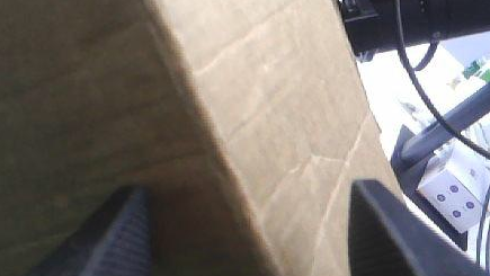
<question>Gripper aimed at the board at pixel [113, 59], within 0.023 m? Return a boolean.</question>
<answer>false</answer>
